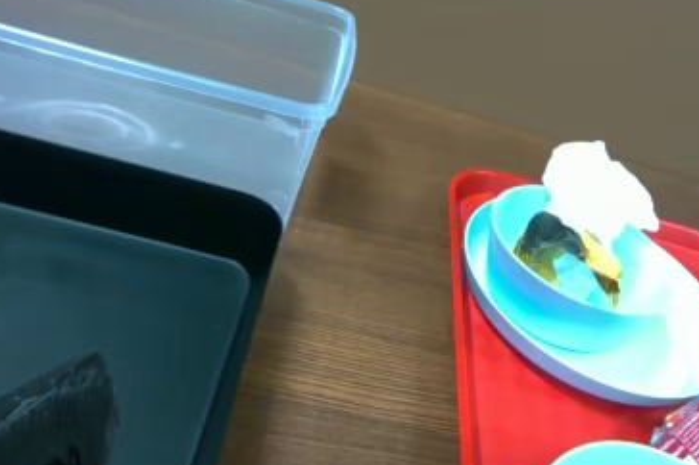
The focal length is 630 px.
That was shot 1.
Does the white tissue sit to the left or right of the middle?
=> Right.
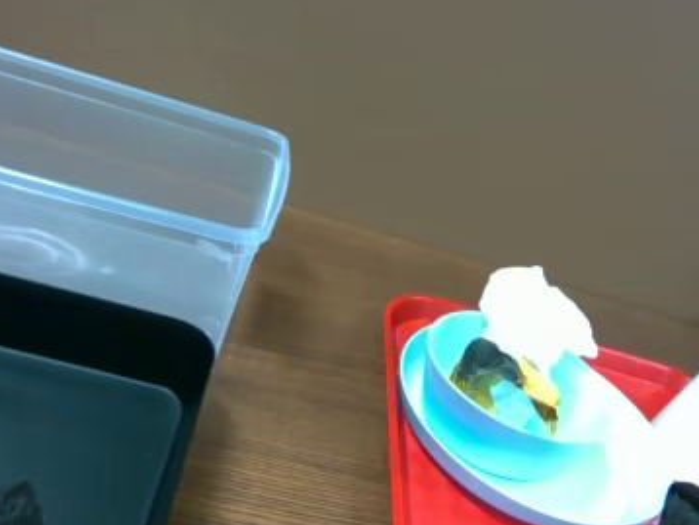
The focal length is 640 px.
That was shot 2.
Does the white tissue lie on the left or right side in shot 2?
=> Right.
